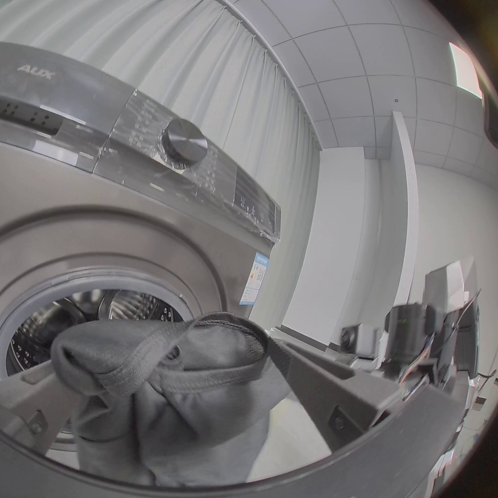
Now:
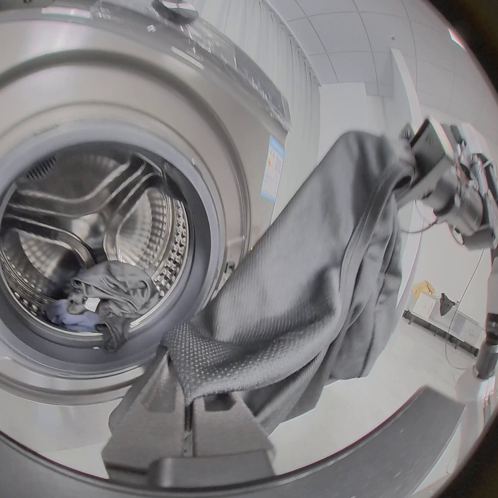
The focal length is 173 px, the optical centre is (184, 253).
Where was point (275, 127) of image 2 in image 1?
[262, 243]
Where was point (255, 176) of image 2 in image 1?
[236, 292]
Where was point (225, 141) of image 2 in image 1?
[212, 271]
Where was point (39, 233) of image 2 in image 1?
hidden
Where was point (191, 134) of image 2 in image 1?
[182, 271]
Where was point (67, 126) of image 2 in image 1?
[78, 278]
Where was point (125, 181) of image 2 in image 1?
hidden
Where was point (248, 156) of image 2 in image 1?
[231, 278]
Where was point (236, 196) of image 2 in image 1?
[215, 310]
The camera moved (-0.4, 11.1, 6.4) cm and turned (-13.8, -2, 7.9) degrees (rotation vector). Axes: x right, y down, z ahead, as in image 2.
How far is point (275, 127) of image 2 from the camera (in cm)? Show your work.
Match in image 1: (262, 243)
Lens distortion: too large to triangulate
Estimated depth ≈ 25.6 cm
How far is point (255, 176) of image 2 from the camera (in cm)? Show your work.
Match in image 1: (236, 292)
Lens distortion: too large to triangulate
Estimated depth ≈ 26.6 cm
